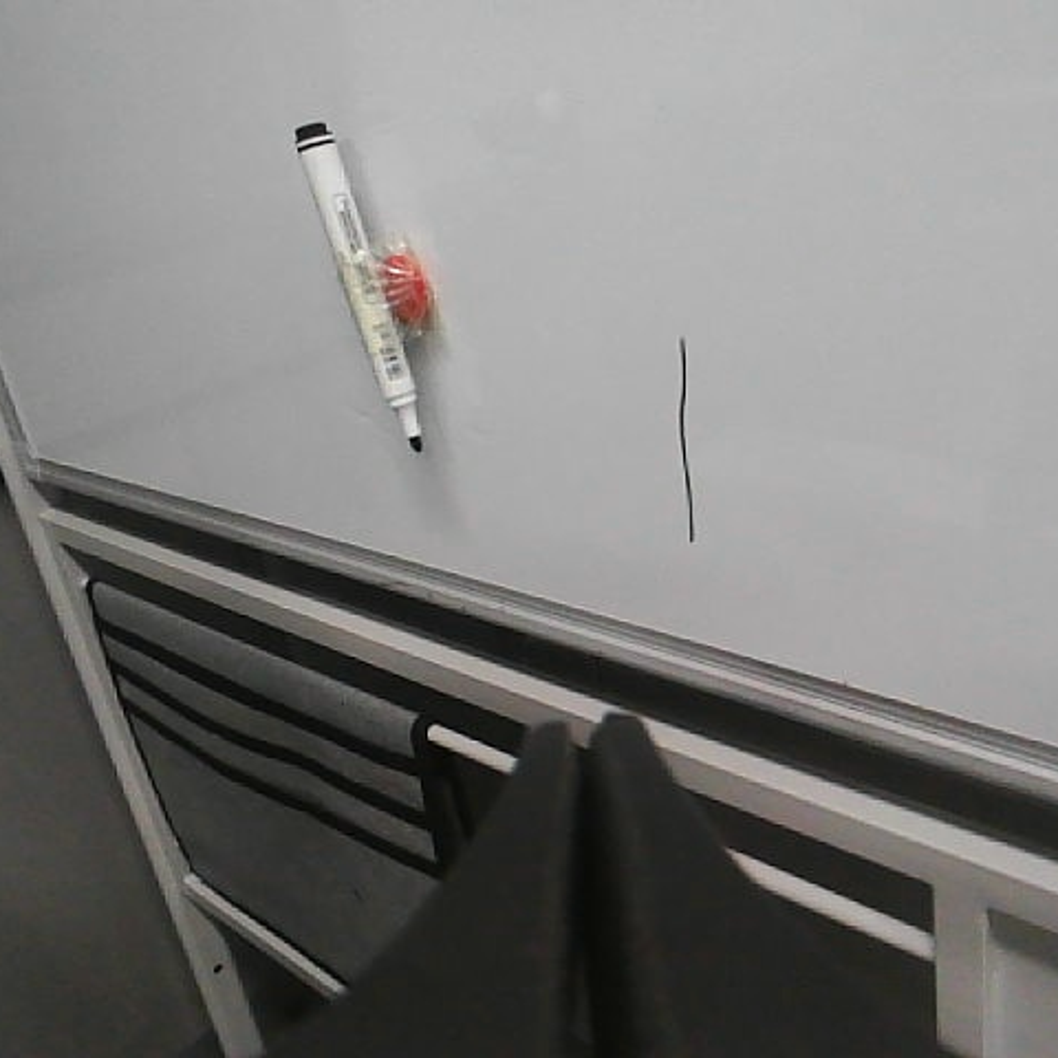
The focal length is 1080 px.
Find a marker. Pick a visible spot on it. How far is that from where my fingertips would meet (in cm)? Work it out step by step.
Where the fingertips would meet: pixel (599, 799), depth: about 11.7 cm
Marker: pixel (316, 148), depth: about 42.3 cm
Forward = object depth - fingertip depth = 42.3 - 11.7 = 30.6 cm
Right of the fingertips: about -10.9 cm
Down from the fingertips: about -17.1 cm
Straight-line distance = sqrt(forward^2 + right^2 + down^2) = sqrt(30.6^2 + (-10.9)^2 + (-17.1)^2) = 36.7 cm
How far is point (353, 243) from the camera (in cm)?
42.9
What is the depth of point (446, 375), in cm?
46.1
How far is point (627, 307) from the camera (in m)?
0.38
